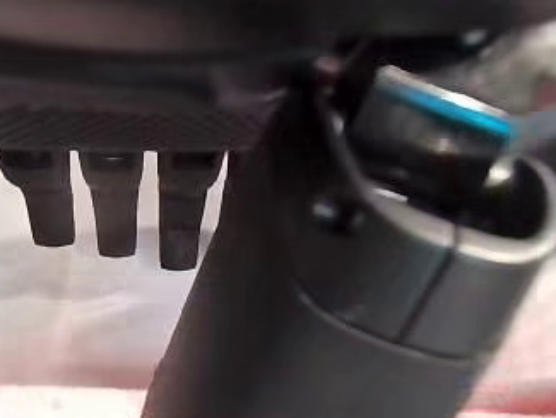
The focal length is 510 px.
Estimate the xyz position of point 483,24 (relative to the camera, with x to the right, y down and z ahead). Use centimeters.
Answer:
(1.8, -1.6, 5.4)

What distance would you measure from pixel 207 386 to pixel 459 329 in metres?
0.03

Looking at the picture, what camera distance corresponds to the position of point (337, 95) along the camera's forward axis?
57 millimetres

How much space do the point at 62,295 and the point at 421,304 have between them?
195mm

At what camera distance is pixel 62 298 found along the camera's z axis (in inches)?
8.46

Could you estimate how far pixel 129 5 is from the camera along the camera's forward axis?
49 millimetres

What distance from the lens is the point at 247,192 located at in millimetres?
65

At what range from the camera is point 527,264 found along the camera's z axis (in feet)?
0.18

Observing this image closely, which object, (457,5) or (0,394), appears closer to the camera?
(457,5)

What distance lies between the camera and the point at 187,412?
0.07 meters

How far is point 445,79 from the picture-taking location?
56mm

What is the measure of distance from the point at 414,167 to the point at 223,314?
0.03m

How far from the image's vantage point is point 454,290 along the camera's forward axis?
0.182ft

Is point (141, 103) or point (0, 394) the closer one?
point (141, 103)

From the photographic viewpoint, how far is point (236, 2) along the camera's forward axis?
0.166 feet

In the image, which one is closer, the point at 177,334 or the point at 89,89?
the point at 89,89

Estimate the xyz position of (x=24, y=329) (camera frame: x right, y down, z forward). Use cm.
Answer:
(-11.7, 5.5, 21.9)

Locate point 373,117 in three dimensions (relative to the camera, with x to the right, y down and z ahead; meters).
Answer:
(0.009, -0.009, 0.054)

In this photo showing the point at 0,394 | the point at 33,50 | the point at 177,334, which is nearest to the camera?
the point at 33,50

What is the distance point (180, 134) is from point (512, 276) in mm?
46

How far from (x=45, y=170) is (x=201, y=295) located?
7.5 cm

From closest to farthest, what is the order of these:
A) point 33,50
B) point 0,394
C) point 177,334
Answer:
point 33,50 → point 177,334 → point 0,394
